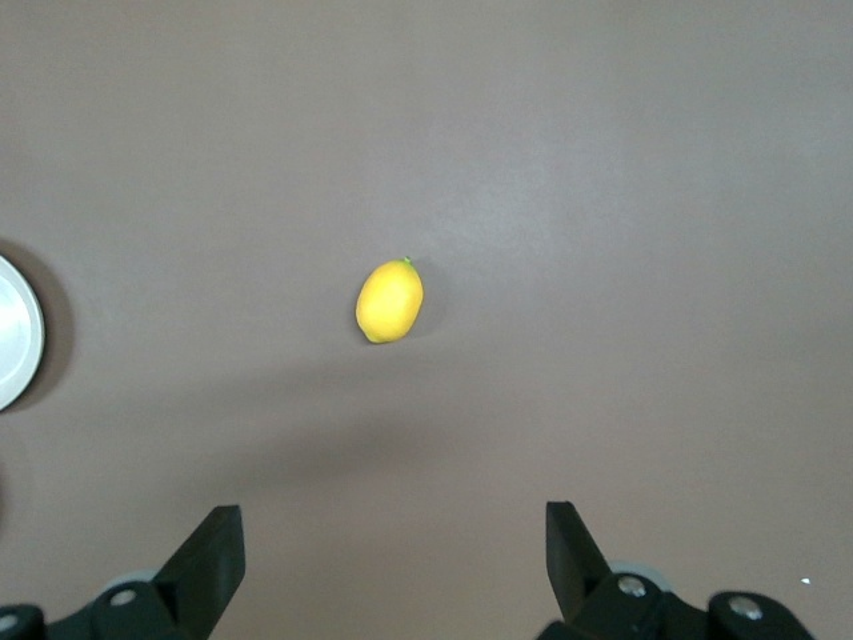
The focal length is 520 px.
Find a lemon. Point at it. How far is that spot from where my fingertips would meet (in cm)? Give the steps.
Where the fingertips would meet: pixel (395, 509), depth ≈ 16.4 cm
Lemon: pixel (392, 292), depth ≈ 50.4 cm
Ahead = object depth − fingertip depth = 50.4 − 16.4 = 34.0 cm
Right of the fingertips ≈ -2.6 cm
Down from the fingertips ≈ -8.8 cm
Distance = √(ahead² + right² + down²) = √(34.0² + (-2.6)² + (-8.8)²) = 35.2 cm
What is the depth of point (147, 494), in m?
0.578
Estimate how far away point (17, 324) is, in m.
0.547
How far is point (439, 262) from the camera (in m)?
0.554
